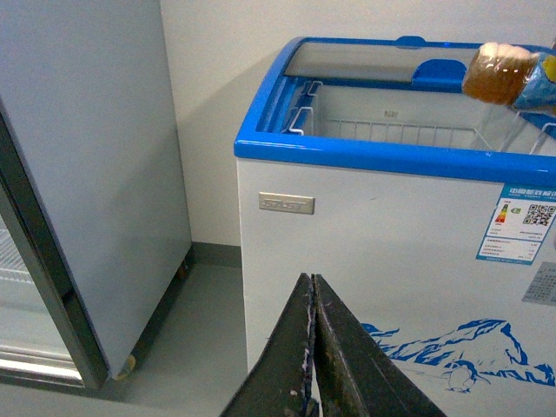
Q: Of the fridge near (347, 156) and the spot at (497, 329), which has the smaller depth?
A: Looks like the fridge near (347, 156).
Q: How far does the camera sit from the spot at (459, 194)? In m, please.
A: About 0.382 metres from the camera.
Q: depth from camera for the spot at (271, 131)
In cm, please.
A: Roughly 43.6 centimetres.
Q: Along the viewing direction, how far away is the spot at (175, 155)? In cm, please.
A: The camera is 100.2 centimetres from the spot at (175, 155).
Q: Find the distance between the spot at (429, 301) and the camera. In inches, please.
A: Roughly 18.4 inches.
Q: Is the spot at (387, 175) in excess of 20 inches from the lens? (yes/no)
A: No.
